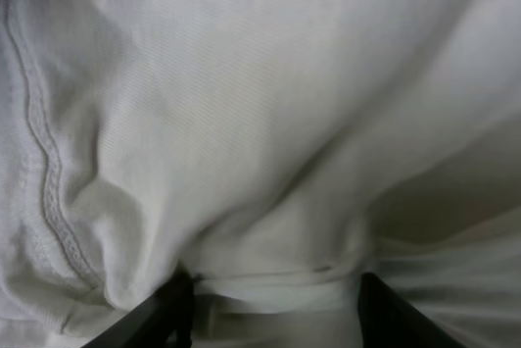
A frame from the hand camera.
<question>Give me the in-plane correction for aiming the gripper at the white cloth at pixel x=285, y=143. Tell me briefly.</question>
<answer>That's 0.3 cm right and 4.3 cm up.</answer>
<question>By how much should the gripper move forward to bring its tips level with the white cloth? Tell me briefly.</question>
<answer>Roughly 1.0 cm.</answer>
